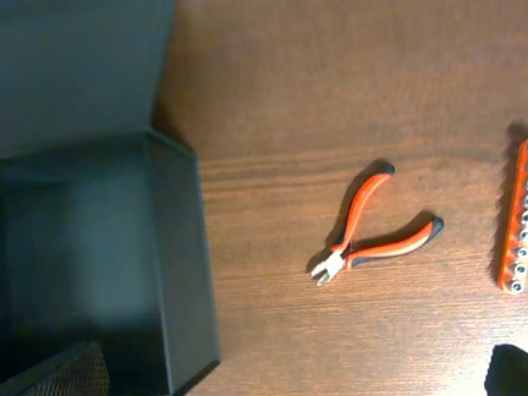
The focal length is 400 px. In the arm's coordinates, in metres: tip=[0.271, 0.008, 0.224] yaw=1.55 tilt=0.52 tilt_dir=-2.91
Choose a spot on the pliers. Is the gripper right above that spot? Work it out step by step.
Pliers: pixel (346, 258)
Spot straight below the gripper: (336, 283)
Gap right in the picture: about 0.008 m
Gap up in the picture: about 0.021 m
Picture right, in the arm's axes = (cos(yaw), sin(yaw)) = (cos(1.55), sin(1.55)) = (0.021, 1.000)
Picture up, in the arm's axes = (-sin(yaw), cos(yaw)) = (-1.000, 0.021)
Move = gap right * picture right + gap up * picture up = 0.008 * (0.021, 1.000) + 0.021 * (-1.000, 0.021) = (-0.021, 0.008) m
Goal = tip + move = (0.271, 0.008) + (-0.021, 0.008) = (0.250, 0.016) m
Distance to move = sqrt((-0.021)^2 + 0.008^2) = 0.022 m
Lined up (within 0.02 m)? 0.022 >= 0.02, so no
